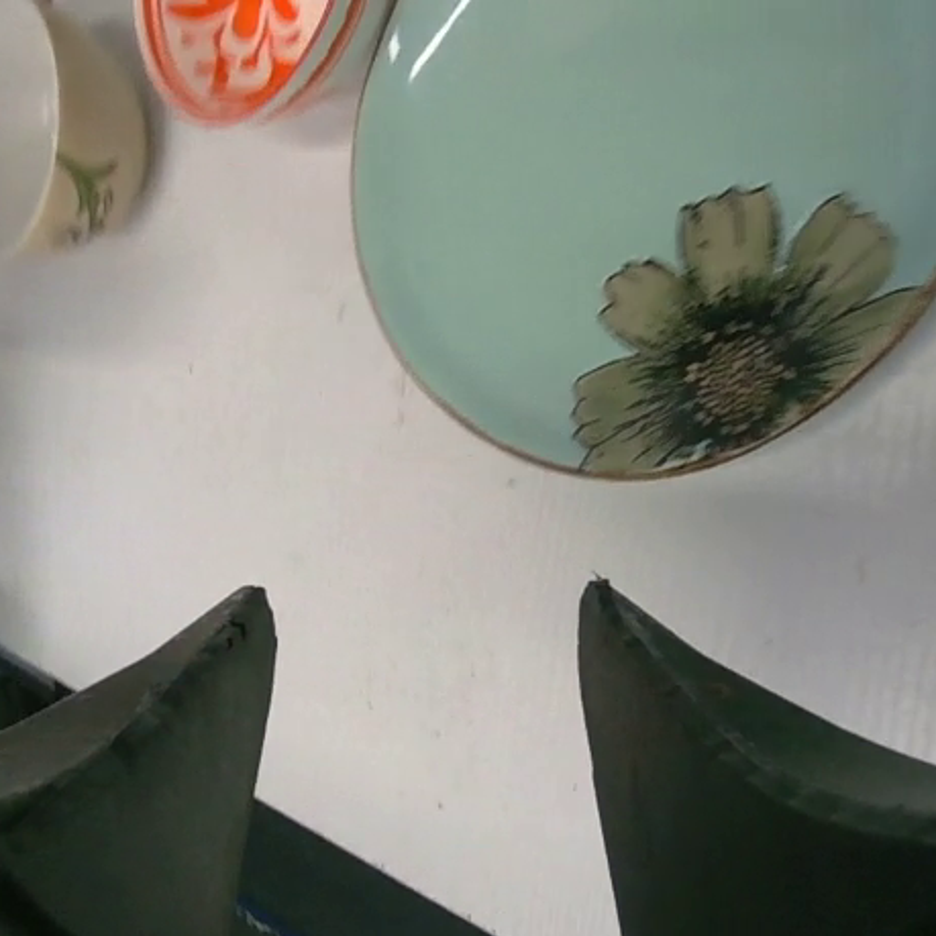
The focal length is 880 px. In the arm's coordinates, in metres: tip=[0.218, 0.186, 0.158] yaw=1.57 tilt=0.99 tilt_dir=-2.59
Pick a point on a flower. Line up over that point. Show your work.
Flower: pixel (751, 331)
Going straight down, the gripper lands at: (731, 524)
Error right in the picture ≈ 0.008 m
Error up in the picture ≈ 0.056 m
Picture right, in the arm's axes = (cos(yaw), sin(yaw)) = (cos(1.57), sin(1.57)) = (0.001, 1.000)
Picture up, in the arm's axes = (-sin(yaw), cos(yaw)) = (-1.000, 0.001)
Move = error right × picture right + error up × picture up = 0.008 × (0.001, 1.000) + 0.056 × (-1.000, 0.001) = (-0.056, 0.008) m
Target = tip + move = (0.218, 0.186) + (-0.056, 0.008) = (0.162, 0.194) m
Length of the move = √((-0.056)² + 0.008²) = 0.057 m
Lined up before the move (within 0.02 m)? 0.057 ≥ 0.02, so no
